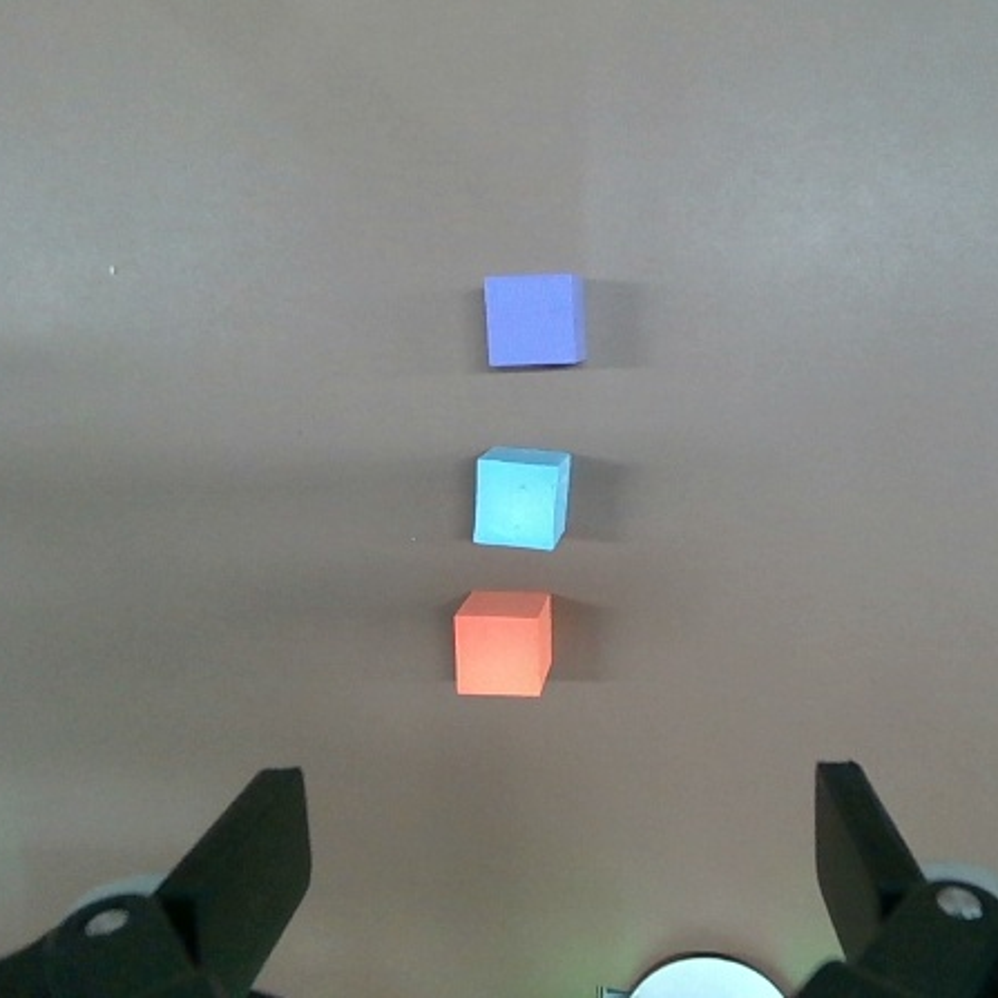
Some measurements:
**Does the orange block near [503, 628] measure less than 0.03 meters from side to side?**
No.

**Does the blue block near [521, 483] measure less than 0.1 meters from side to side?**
Yes.

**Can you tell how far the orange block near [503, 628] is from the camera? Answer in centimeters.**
Close to 62.3 centimeters.

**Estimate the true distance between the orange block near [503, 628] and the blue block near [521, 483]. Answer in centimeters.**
Estimated: 10.7 centimeters.

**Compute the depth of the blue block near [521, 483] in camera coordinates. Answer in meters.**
It's about 0.605 meters away.

